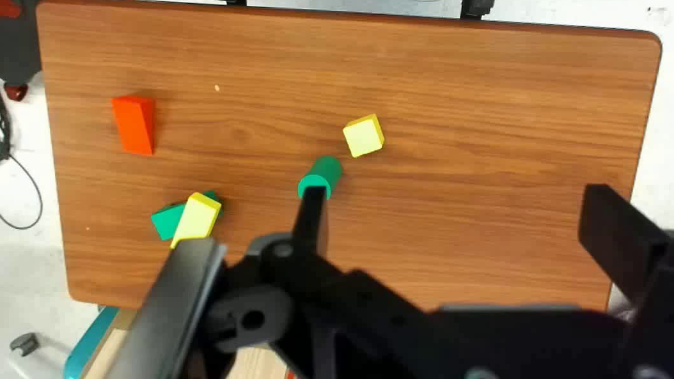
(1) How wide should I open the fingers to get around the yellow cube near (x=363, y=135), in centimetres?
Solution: Best guess: 3.5 centimetres.
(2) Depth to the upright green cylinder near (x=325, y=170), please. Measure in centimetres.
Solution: It's roughly 42.6 centimetres from the lens.
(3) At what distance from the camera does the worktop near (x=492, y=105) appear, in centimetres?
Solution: Somewhere near 43.4 centimetres.
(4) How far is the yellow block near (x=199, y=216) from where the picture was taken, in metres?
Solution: Depth: 0.459 metres.
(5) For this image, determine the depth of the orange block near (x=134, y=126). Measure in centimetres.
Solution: Somewhere near 46.5 centimetres.
